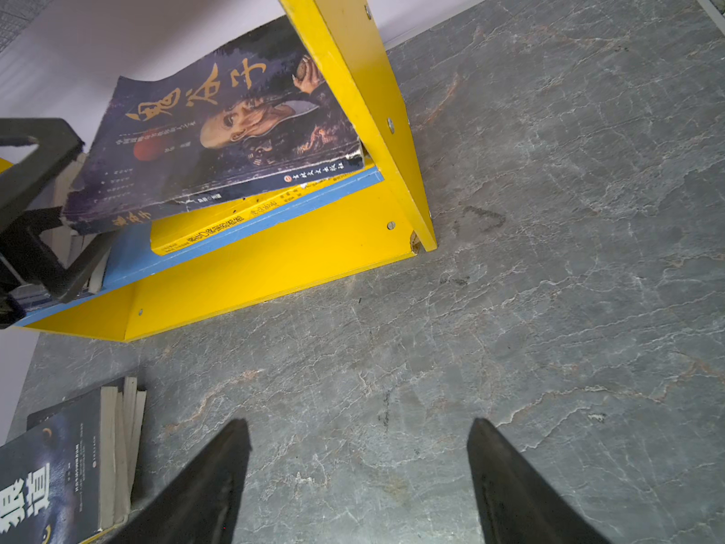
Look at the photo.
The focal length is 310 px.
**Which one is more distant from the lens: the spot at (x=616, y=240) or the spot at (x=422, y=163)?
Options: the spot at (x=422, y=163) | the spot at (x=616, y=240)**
the spot at (x=422, y=163)

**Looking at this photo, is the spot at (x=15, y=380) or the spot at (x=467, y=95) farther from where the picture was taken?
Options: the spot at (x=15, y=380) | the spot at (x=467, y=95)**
the spot at (x=15, y=380)

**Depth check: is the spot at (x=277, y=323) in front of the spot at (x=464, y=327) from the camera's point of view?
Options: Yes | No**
No

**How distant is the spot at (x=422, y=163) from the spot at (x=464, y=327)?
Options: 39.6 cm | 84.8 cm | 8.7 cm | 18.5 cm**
18.5 cm

